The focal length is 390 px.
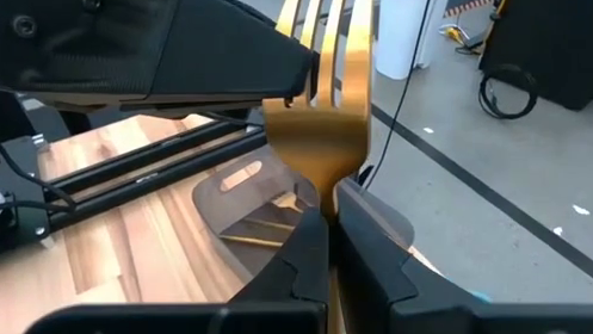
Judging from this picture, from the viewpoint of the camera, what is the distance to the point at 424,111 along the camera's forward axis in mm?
2075

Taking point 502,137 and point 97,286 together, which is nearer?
point 97,286

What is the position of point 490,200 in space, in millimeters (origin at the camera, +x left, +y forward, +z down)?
(-809, 1606, 141)

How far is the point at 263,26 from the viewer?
0.306ft

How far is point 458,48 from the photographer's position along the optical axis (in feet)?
8.487

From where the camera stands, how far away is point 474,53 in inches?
99.90

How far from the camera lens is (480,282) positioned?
1334mm

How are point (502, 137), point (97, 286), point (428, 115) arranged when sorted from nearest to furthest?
point (97, 286) → point (502, 137) → point (428, 115)

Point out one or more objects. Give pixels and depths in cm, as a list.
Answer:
- grey bin (253, 212): 47.3 cm
- gold fork (356, 82): 9.1 cm
- tines (327, 73): 9.1 cm

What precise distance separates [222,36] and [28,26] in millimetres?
49

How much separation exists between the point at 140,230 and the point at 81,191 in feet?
0.360

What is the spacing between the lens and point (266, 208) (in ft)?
1.570

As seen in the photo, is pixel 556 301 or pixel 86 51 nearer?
pixel 86 51

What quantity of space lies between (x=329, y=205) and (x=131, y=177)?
0.480 meters

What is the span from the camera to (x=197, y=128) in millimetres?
577

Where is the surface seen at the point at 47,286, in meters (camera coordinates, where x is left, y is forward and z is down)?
(0.265, 0.413, 0.127)

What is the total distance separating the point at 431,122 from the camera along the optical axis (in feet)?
6.568

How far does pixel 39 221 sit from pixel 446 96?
2.125 m
